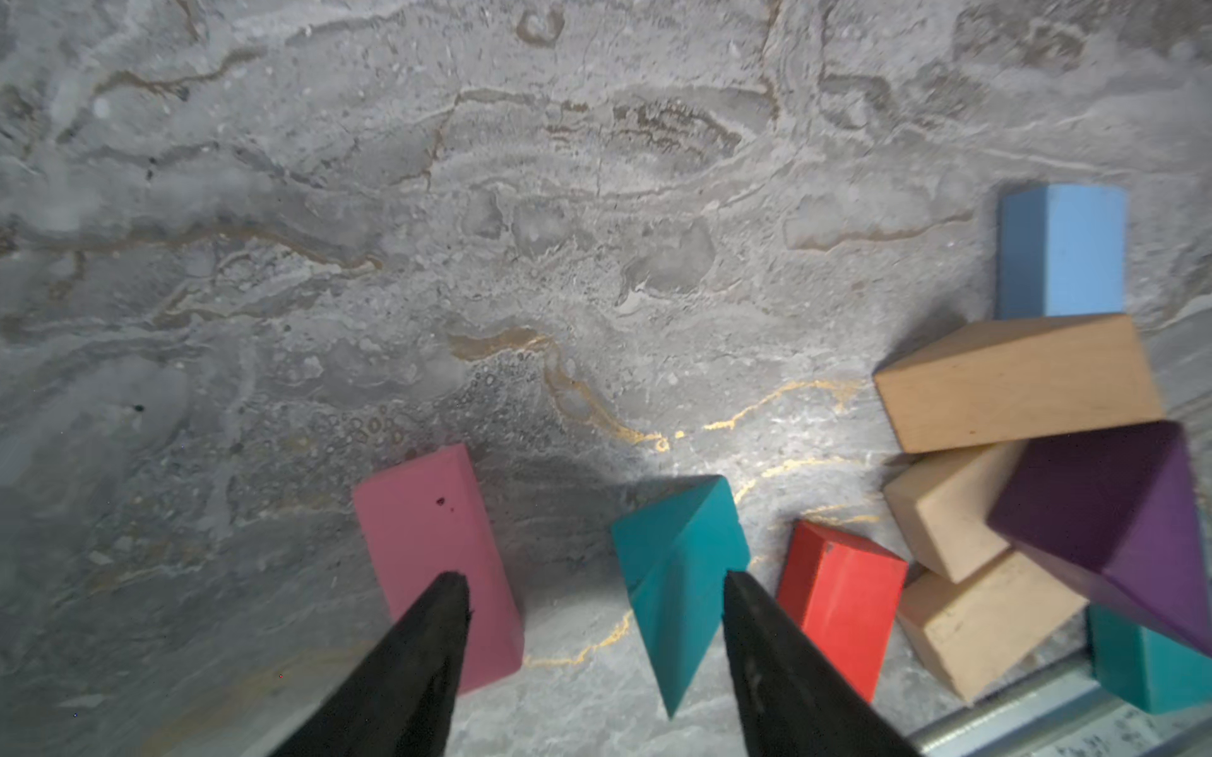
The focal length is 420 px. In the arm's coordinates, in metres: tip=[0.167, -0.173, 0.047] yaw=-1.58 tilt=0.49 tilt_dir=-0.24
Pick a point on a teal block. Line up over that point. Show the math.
Teal block: pixel (679, 542)
Where the gripper would land: (582, 528)
Gap right in the image ≈ 0.023 m
Gap up in the image ≈ 0.004 m
Image right, in the arm's axes = (cos(yaw), sin(yaw)) = (cos(-1.58), sin(-1.58)) = (-0.009, -1.000)
Image up, in the arm's axes = (-sin(yaw), cos(yaw)) = (1.000, -0.009)
Move = gap right * image right + gap up * image up = 0.023 * (-0.009, -1.000) + 0.004 * (1.000, -0.009) = (0.004, -0.023) m
Goal = tip + move = (0.167, -0.173) + (0.004, -0.023) = (0.171, -0.196) m
Distance to move = sqrt(0.004^2 + (-0.023)^2) = 0.023 m
Lined up to begin with (within 0.02 m)? 0.023 >= 0.02, so no
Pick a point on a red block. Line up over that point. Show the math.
Red block: pixel (843, 576)
Where the gripper would land: (582, 528)
Gap right in the image ≈ 0.077 m
Gap up in the image ≈ -0.011 m
Image right, in the arm's axes = (cos(yaw), sin(yaw)) = (cos(-1.58), sin(-1.58)) = (-0.009, -1.000)
Image up, in the arm's axes = (-sin(yaw), cos(yaw)) = (1.000, -0.009)
Move = gap right * image right + gap up * image up = 0.077 * (-0.009, -1.000) + (-0.011) * (1.000, -0.009) = (-0.012, -0.077) m
Goal = tip + move = (0.167, -0.173) + (-0.012, -0.077) = (0.155, -0.250) m
Distance to move = sqrt((-0.012)^2 + (-0.077)^2) = 0.078 m
Lined up to begin with (within 0.02 m)? 0.078 >= 0.02, so no
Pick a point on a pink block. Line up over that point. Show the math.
Pink block: pixel (418, 506)
Where the gripper would land: (582, 528)
Gap right in the image ≈ -0.046 m
Gap up in the image ≈ 0.013 m
Image right, in the arm's axes = (cos(yaw), sin(yaw)) = (cos(-1.58), sin(-1.58)) = (-0.009, -1.000)
Image up, in the arm's axes = (-sin(yaw), cos(yaw)) = (1.000, -0.009)
Move = gap right * image right + gap up * image up = -0.046 * (-0.009, -1.000) + 0.013 * (1.000, -0.009) = (0.013, 0.046) m
Goal = tip + move = (0.167, -0.173) + (0.013, 0.046) = (0.180, -0.127) m
Distance to move = sqrt(0.013^2 + 0.046^2) = 0.048 m
Lined up to begin with (within 0.02 m)? 0.048 >= 0.02, so no
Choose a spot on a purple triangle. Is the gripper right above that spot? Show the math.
Purple triangle: pixel (1096, 503)
Where the gripper would land: (582, 528)
Gap right in the image ≈ 0.131 m
Gap up in the image ≈ 0.014 m
Image right, in the arm's axes = (cos(yaw), sin(yaw)) = (cos(-1.58), sin(-1.58)) = (-0.009, -1.000)
Image up, in the arm's axes = (-sin(yaw), cos(yaw)) = (1.000, -0.009)
Move = gap right * image right + gap up * image up = 0.131 * (-0.009, -1.000) + 0.014 * (1.000, -0.009) = (0.013, -0.131) m
Goal = tip + move = (0.167, -0.173) + (0.013, -0.131) = (0.180, -0.304) m
Distance to move = sqrt(0.013^2 + (-0.131)^2) = 0.132 m
Lined up (within 0.02 m)? 0.132 >= 0.02, so no
